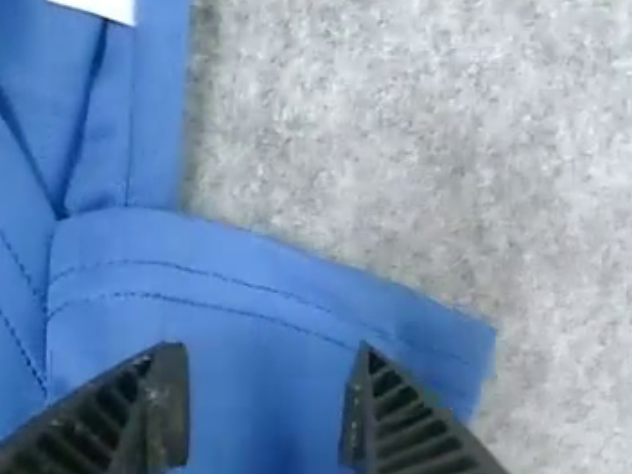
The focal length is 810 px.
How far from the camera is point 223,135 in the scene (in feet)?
0.578

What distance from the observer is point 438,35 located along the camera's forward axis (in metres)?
0.192

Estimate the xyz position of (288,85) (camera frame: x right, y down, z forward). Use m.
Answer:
(-0.006, -0.034, 0.180)

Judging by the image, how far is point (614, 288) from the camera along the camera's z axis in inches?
8.68

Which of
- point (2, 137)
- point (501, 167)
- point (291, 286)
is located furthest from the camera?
point (501, 167)

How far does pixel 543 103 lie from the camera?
0.671 ft

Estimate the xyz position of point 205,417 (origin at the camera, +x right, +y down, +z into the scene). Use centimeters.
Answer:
(-2.2, 3.7, 16.2)

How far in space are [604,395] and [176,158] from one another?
0.443 feet

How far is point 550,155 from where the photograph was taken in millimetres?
207

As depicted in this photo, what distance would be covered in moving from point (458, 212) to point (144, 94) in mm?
84

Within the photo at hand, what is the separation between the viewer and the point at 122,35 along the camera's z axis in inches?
5.95

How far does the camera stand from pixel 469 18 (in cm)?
19.4

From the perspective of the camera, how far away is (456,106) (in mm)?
196

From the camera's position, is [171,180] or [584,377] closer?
[171,180]

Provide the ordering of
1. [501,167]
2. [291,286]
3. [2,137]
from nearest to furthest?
[2,137], [291,286], [501,167]

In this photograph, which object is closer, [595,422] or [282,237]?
[282,237]

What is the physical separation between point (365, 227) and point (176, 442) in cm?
8.2

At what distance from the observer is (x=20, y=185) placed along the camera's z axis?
146 millimetres

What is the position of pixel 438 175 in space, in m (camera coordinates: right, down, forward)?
(0.029, -0.015, 0.196)

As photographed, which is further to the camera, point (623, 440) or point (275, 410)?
point (623, 440)

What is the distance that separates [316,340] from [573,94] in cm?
9.3

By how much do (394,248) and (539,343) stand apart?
49 millimetres

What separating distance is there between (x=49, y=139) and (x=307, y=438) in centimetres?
8.1
